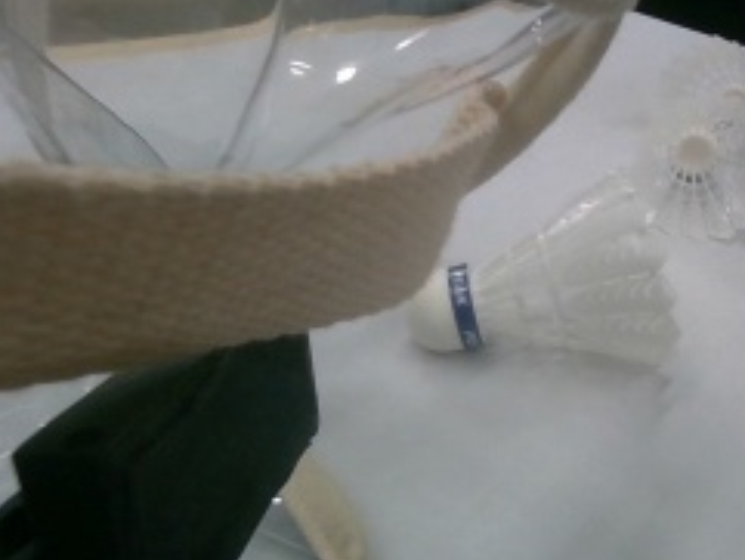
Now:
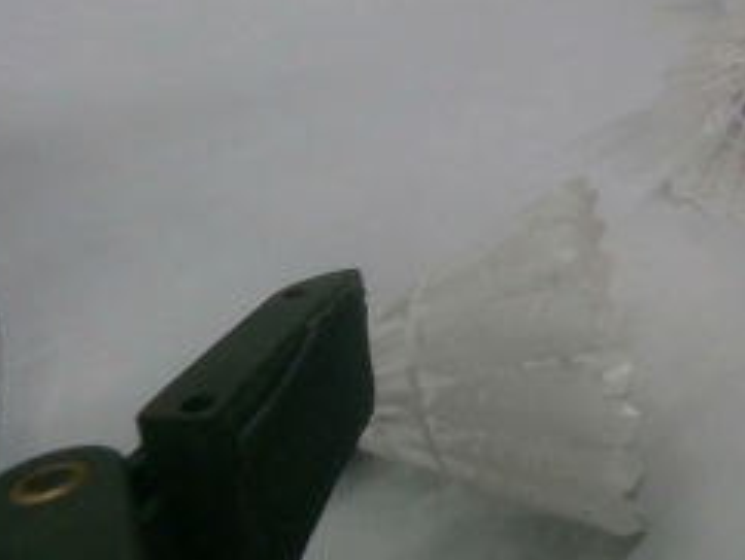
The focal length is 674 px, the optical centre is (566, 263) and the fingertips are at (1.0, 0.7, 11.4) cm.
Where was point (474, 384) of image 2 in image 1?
[597, 289]
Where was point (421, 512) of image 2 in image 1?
[534, 376]
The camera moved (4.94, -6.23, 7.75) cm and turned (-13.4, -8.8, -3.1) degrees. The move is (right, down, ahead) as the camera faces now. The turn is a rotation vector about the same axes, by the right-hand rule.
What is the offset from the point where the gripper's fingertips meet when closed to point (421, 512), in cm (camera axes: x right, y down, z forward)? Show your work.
Same point in image 1: (534, 376)
Lens distortion: small
Without the rotation = (534, 376) rotated by (13.4, 8.8, 3.1) degrees = (636, 218)
Disparity in y = 218 - 512 = -294 px
Pixels from centre = 218 - 263 = -45 px
Depth = (focal length * move down - pixels from centre * move ahead) / disparity = (674 * (-6.23) - (-45) * 7.75) / (-294) = (-4199.02 - (-348.75)) / (-294) = -3850.27 / (-294) = 13.1 cm
Right of the camera = (x - centre x) * depth / focal length = (421 - 566) * 13.1 / 674 = -2.8 cm
Down from the camera = (y - centre y) * depth / focal length = (512 - 263) * 13.1 / 674 = 4.8 cm
From the fingertips = (right, down, depth) - fingertips = (-2.8, 4.8, 13.1) - (1.0, 0.7, 11.4) = (-3.8, 4.1, 1.7) cm
Between the fingers? no
